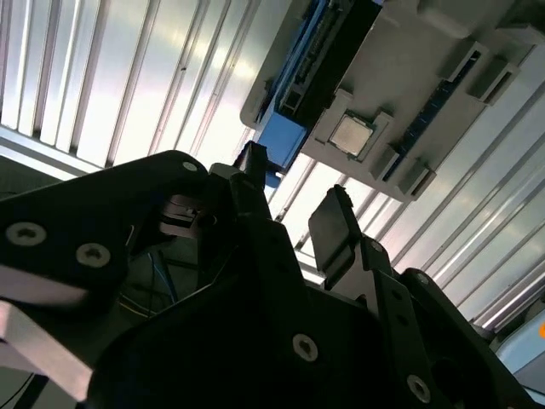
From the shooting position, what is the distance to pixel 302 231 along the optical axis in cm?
40.9

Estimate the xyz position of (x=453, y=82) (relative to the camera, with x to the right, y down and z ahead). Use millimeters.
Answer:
(161, -106, 296)

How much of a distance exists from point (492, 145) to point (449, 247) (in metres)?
0.133

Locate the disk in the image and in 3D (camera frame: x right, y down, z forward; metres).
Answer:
(281, 141), at (0.006, -0.034, 0.188)

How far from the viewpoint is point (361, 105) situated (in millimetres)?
325

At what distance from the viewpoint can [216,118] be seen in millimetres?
344

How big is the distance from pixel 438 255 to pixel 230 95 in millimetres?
318

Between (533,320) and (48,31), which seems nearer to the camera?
(48,31)

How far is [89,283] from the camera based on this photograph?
0.206ft

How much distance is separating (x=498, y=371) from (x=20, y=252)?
0.117m

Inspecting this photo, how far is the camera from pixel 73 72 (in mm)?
325

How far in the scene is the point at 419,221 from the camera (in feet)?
1.303

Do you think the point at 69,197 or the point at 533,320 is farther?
the point at 533,320

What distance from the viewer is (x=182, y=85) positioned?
1.082ft

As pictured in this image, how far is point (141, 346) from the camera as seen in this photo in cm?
6.1

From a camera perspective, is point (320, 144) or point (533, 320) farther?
point (533, 320)

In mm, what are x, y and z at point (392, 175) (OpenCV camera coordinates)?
(120, -27, 333)

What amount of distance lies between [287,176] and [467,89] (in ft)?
0.637
